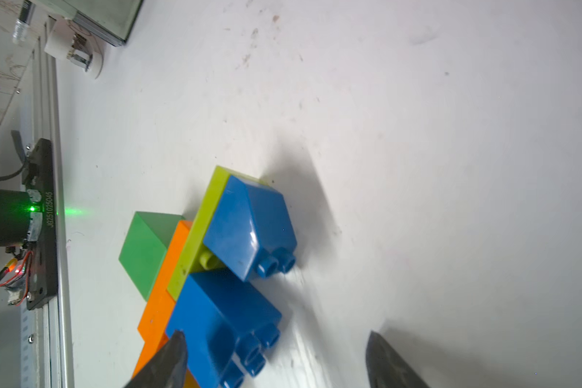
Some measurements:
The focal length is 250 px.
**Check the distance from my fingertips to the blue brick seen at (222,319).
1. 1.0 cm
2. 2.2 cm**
2

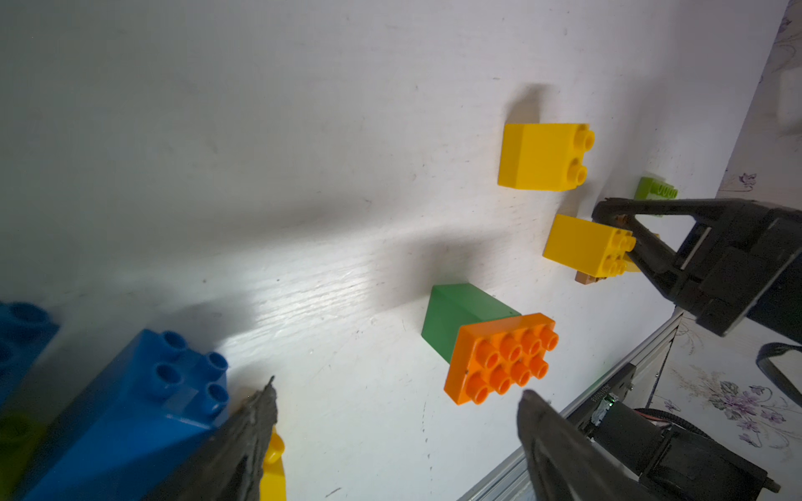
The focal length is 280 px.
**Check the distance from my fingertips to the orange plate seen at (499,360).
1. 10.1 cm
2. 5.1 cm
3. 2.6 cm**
2

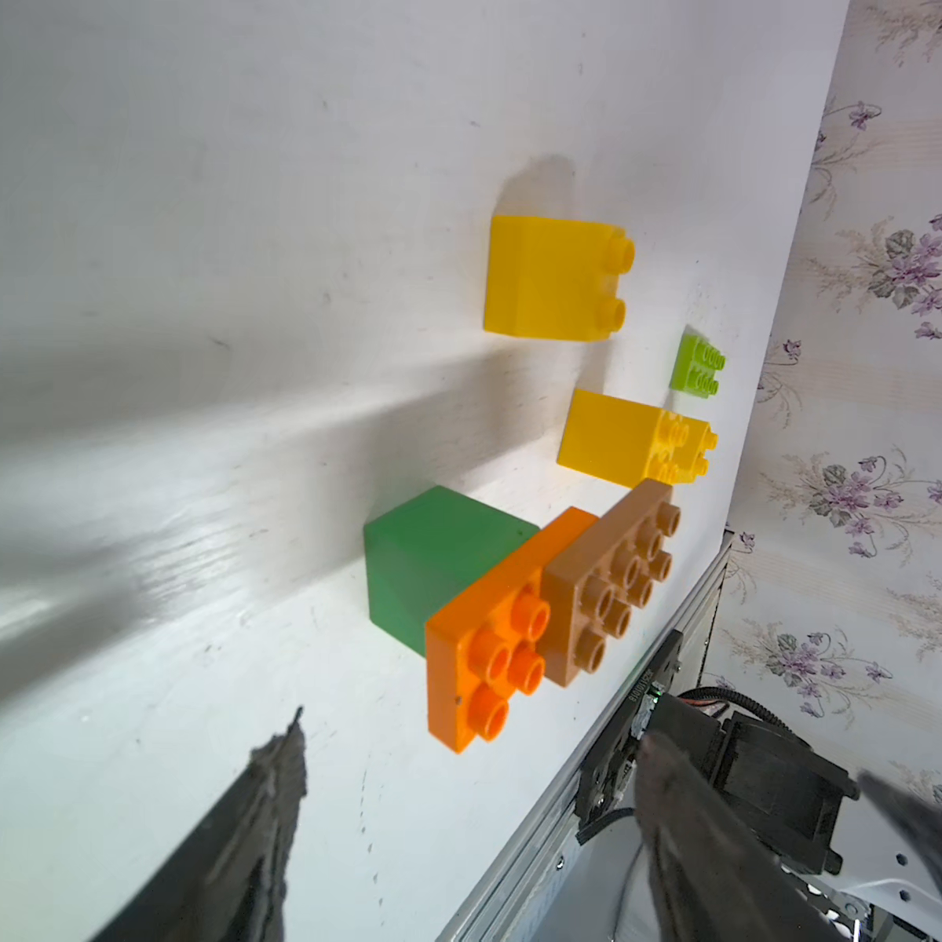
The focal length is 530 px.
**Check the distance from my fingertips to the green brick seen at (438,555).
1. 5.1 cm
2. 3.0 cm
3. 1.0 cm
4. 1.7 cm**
1

